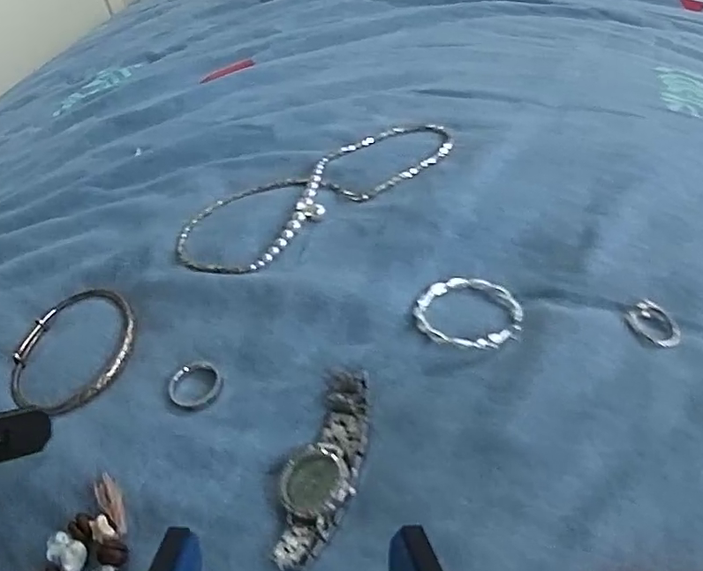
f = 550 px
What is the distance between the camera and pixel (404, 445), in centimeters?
Around 16.3 cm.

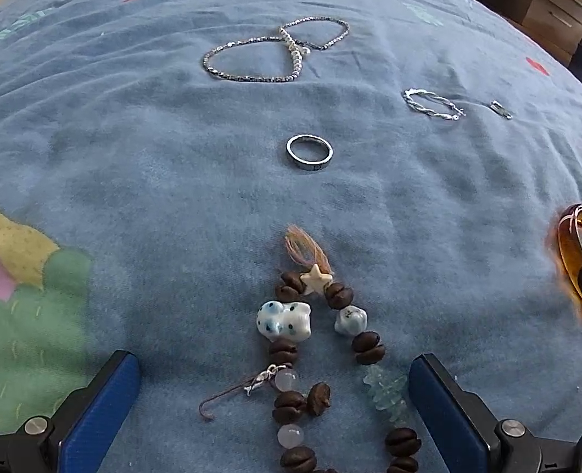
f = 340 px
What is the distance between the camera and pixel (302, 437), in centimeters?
Around 8.8 cm.

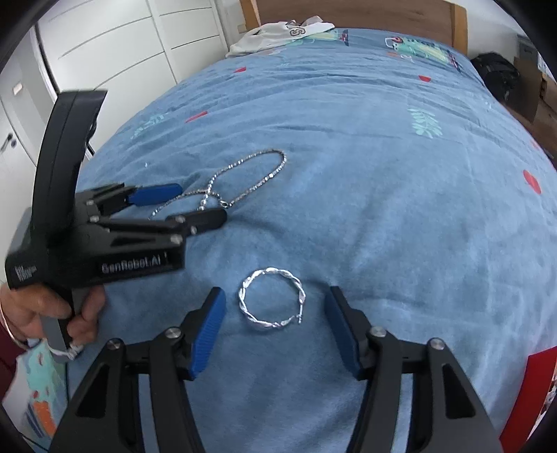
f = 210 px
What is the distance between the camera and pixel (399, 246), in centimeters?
Around 11.8 cm.

